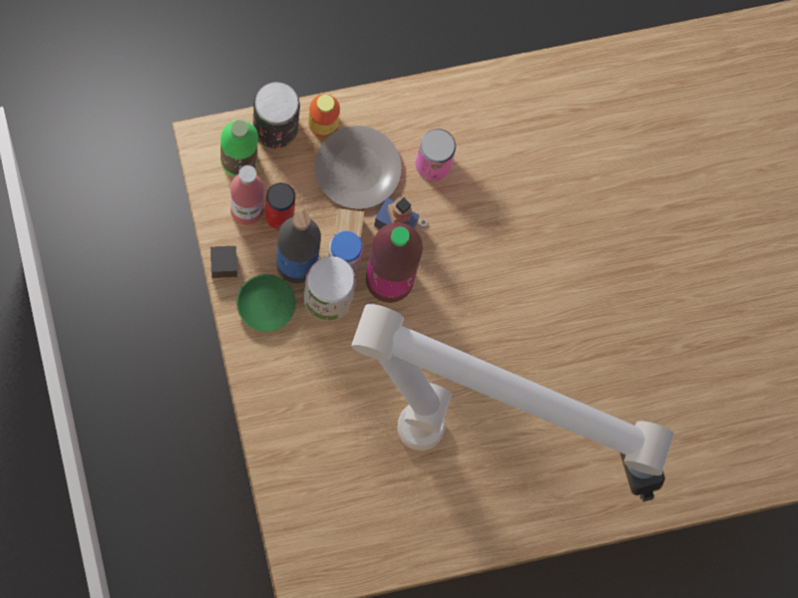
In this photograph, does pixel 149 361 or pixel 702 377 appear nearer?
pixel 702 377

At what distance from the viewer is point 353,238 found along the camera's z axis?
4.95 metres

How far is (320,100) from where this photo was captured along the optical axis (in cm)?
498.4

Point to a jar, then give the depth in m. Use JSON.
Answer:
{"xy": [276, 115], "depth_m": 4.941}

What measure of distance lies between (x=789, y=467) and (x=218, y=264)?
3.595 ft

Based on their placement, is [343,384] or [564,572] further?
[564,572]

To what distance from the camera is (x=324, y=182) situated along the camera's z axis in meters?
5.06

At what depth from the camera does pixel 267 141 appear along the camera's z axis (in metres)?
5.04

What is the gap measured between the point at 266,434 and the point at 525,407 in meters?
0.68

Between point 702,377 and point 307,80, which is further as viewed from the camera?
point 307,80

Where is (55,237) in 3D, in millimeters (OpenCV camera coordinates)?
(-709, -127, 5697)

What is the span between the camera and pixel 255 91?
5.80 meters

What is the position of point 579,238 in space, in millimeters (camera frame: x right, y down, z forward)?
(331, -111, 5078)

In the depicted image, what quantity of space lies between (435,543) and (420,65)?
130.1cm

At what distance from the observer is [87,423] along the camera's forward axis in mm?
5609

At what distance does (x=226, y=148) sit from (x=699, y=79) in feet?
3.00

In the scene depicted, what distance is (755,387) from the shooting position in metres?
5.03

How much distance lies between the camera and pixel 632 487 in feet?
15.24
